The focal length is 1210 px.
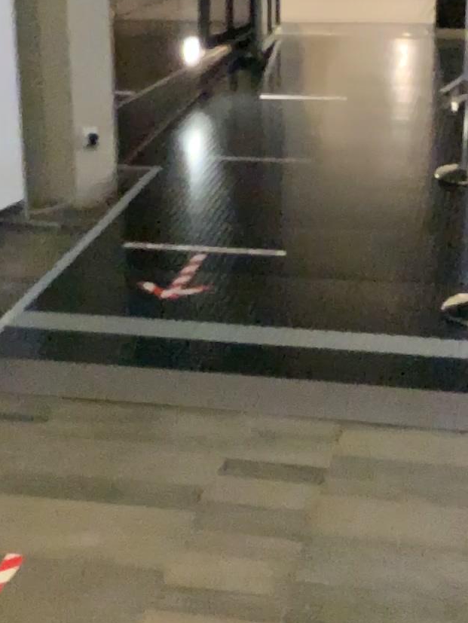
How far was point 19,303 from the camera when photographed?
470 cm

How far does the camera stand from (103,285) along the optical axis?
487cm

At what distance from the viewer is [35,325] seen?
4.50 meters

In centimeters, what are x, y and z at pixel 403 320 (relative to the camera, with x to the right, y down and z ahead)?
(64, 3, 459)

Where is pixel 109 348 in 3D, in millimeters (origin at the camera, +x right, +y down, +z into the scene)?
(-441, 129, 4308)

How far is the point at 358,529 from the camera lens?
3143 millimetres

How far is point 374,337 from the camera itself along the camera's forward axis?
432 centimetres

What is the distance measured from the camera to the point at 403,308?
474 centimetres

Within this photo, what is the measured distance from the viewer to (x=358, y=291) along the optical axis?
4879 mm

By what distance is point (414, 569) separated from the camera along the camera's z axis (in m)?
2.96

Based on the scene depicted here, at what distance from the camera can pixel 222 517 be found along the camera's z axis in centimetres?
321
